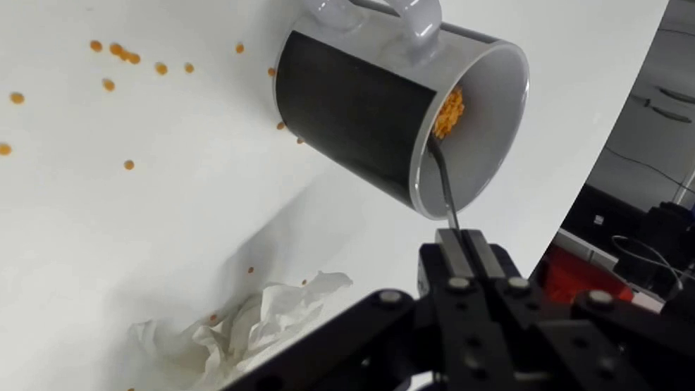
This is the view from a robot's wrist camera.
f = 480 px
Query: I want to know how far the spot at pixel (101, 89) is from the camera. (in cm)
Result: 19.5cm.
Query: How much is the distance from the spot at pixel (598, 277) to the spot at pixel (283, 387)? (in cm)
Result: 367.4cm or so.
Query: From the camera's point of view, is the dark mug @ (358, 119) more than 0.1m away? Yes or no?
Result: Yes.
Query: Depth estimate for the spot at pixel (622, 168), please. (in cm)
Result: The depth is 218.4cm.
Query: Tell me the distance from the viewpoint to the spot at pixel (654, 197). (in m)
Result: 2.082m or so.
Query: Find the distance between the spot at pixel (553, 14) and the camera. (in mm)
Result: Approximately 442mm.
